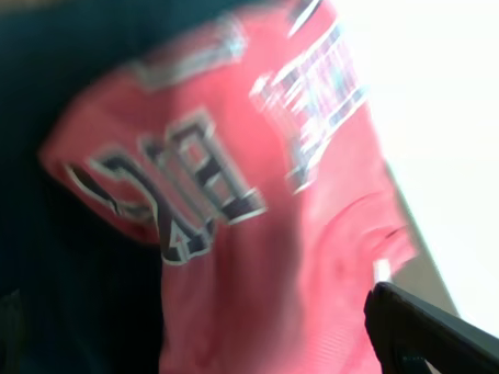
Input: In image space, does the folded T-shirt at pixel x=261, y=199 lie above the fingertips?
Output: Yes.
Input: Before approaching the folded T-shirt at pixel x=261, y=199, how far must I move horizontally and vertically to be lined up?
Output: You'd go 1.0 in right and 0.2 in up.
